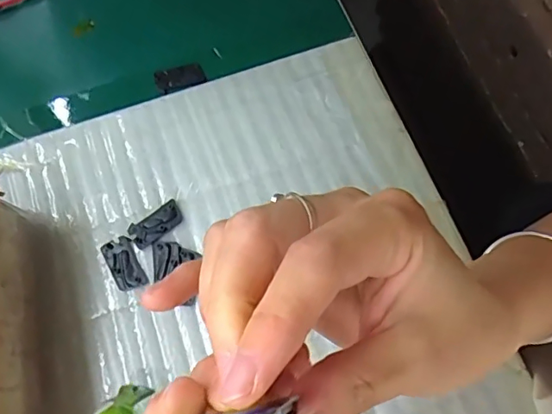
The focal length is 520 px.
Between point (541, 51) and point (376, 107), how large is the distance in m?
0.42

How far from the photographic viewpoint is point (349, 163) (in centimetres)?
33.5

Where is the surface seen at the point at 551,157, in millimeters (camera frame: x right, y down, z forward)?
(369, -66, 696)

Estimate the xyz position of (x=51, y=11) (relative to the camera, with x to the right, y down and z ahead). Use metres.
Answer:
(-0.174, -0.152, 0.403)

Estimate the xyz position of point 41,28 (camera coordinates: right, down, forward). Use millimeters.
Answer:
(-182, -139, 404)

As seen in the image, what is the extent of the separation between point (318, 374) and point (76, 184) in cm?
25.6

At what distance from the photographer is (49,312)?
30.4cm

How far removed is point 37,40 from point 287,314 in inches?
14.78

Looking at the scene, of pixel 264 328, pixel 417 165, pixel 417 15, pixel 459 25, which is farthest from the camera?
pixel 417 15

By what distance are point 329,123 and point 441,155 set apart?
2.540 feet

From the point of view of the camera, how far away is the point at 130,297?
0.31 m

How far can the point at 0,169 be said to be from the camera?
0.34m

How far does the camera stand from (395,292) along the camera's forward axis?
0.491ft

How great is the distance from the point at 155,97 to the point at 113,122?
1.33 inches

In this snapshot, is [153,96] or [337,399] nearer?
[337,399]

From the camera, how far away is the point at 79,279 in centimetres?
31.4

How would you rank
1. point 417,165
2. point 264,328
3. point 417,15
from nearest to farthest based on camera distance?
point 264,328 < point 417,165 < point 417,15

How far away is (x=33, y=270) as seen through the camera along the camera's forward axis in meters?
0.31

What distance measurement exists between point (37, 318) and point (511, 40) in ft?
2.21

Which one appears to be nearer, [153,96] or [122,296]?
[122,296]

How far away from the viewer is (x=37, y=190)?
33.6 centimetres

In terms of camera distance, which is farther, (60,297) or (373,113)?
(373,113)

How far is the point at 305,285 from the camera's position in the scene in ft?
0.40
